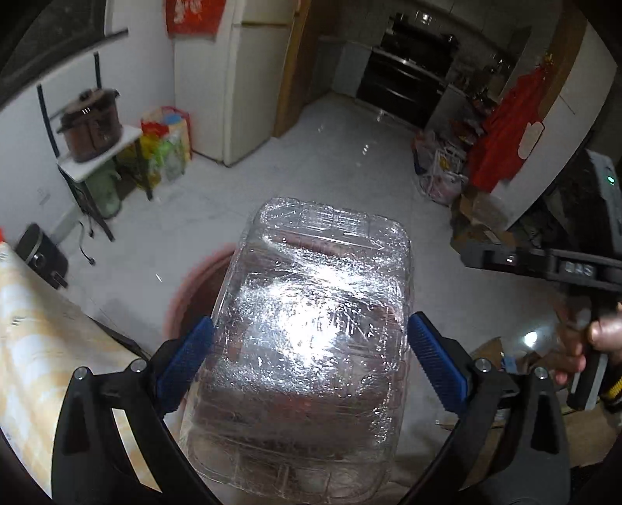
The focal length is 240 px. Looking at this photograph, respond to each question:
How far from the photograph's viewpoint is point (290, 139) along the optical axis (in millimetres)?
1670

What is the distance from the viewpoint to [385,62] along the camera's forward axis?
1.948 metres

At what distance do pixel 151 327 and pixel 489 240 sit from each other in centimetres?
187.4

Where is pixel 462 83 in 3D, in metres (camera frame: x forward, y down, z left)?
(1.813, -1.877, -1.715)

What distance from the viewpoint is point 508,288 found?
1390mm

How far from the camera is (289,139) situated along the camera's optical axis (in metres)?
1.670

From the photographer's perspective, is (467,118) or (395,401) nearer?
(395,401)

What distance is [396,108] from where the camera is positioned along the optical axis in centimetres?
232.6

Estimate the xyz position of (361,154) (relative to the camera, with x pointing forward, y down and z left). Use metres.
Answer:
(1.781, -0.752, -0.399)

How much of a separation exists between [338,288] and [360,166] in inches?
67.24

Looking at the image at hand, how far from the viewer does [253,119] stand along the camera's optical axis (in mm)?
1263

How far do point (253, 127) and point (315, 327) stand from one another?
148.1cm

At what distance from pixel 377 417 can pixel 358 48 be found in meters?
2.969

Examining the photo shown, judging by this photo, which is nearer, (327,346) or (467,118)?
(327,346)

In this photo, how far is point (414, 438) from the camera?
731 mm

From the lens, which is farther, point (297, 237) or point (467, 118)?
point (467, 118)

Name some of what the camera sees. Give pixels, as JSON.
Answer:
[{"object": "clear plastic clamshell container", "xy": [307, 342]}]

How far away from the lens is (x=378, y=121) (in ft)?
7.680
